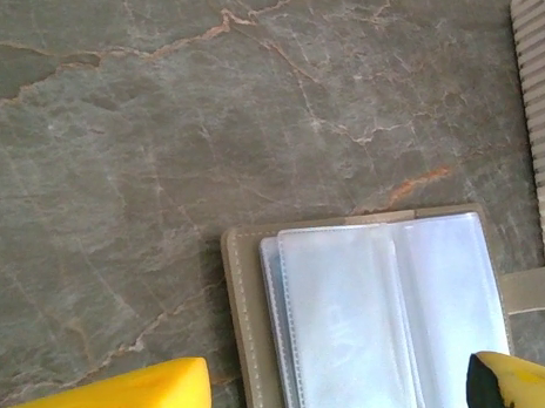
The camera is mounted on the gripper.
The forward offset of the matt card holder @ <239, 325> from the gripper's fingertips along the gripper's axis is 4.2 centimetres.
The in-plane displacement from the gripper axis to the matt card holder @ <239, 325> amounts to 3.0 centimetres to the left and 2.2 centimetres down.
